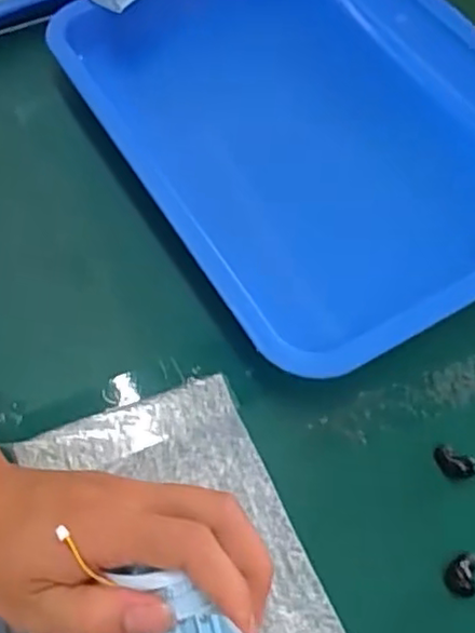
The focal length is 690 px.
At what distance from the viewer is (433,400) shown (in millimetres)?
406

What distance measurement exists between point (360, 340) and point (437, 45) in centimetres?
25.4

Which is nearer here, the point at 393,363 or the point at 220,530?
the point at 220,530

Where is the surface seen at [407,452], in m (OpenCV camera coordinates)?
(0.088, 0.071, 0.393)

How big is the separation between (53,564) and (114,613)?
0.033 metres

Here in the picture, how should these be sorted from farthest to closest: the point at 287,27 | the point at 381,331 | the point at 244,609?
1. the point at 287,27
2. the point at 381,331
3. the point at 244,609

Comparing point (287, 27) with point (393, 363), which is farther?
point (287, 27)

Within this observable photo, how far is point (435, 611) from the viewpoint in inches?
14.24

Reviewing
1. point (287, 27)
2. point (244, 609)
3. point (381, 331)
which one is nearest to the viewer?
point (244, 609)

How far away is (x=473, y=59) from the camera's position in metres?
0.500

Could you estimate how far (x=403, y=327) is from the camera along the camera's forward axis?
0.390 m

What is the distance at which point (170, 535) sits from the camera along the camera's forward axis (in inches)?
10.91

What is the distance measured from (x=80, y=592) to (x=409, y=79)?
434 mm

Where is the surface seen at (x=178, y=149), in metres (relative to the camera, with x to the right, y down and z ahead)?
(-0.057, -0.158, 0.636)

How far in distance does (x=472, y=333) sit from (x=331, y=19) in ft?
0.862

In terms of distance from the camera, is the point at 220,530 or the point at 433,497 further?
the point at 433,497

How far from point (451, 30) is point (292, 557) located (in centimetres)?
36.6

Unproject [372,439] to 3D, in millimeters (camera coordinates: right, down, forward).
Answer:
(70, 65, 395)

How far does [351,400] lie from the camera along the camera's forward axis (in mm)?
400

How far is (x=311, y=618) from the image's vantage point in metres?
0.344

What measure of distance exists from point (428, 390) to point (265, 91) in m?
0.313

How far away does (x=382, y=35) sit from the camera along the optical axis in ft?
1.695

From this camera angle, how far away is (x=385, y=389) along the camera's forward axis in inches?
15.97
